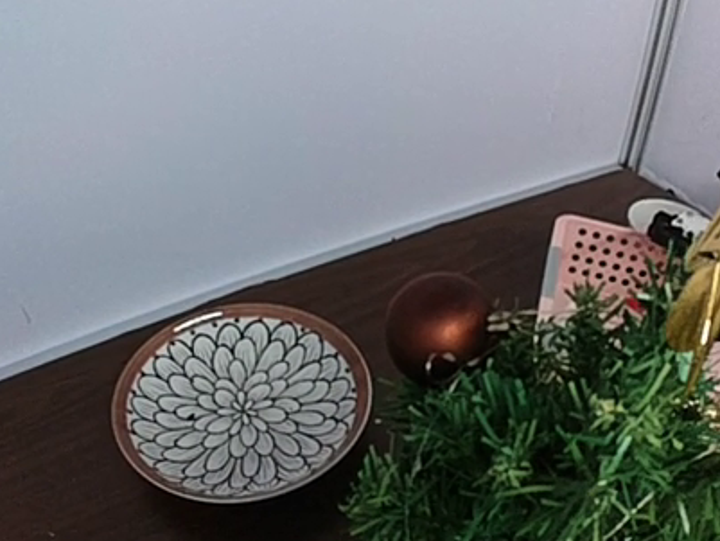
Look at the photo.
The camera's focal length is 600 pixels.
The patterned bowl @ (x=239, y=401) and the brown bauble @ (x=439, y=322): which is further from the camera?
The patterned bowl, it's more distant.
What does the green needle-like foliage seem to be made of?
It seems to be made of plastic, like an artificial Christmas tree.
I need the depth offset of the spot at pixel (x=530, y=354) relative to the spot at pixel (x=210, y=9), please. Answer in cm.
Approximately -27.9cm.
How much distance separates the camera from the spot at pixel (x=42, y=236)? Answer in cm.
Roughly 50.6cm from the viewpoint.
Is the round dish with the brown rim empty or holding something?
The round dish is empty.
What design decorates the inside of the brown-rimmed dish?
Layered flower petals outlined in black
